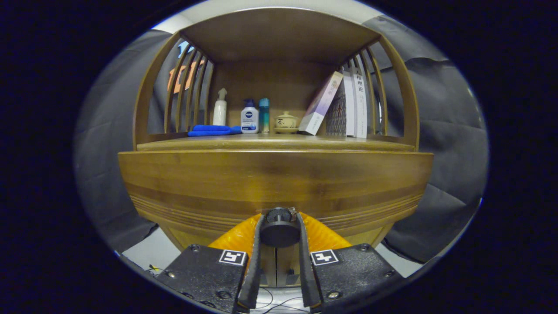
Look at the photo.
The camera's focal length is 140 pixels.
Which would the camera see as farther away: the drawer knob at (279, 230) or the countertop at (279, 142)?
the countertop
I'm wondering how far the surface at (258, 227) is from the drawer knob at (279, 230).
~0.8 in
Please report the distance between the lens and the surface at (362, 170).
~5.8 in
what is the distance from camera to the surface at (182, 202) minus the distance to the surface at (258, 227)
~1.2 in
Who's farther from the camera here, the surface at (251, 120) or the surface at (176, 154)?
the surface at (251, 120)
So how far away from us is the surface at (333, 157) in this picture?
~5.5 in
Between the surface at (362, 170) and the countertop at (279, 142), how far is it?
~4.1 in
